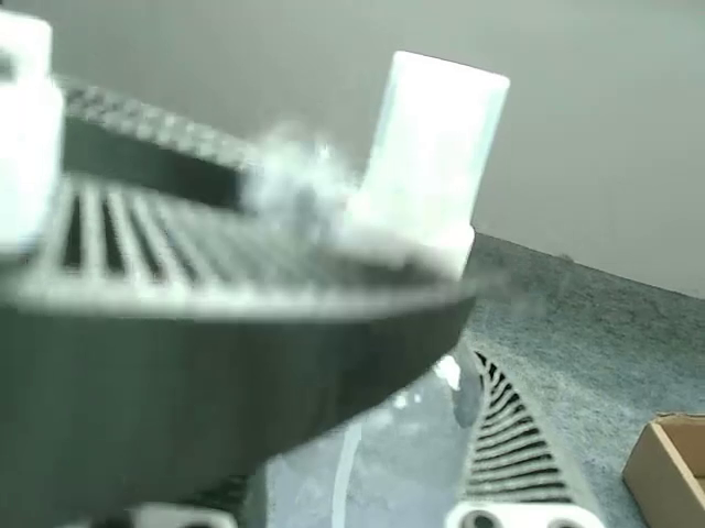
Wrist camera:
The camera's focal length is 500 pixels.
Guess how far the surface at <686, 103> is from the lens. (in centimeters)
The surface at <686, 103> sits about 36.1 cm away.

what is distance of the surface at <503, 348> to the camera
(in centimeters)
Maybe 33.7 cm.

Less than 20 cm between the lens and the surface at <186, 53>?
No.

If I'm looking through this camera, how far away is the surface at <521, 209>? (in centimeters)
The depth is 44.8 cm.

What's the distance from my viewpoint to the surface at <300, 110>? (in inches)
Around 19.5 in.

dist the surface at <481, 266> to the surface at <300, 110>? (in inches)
Estimated: 9.3 in.

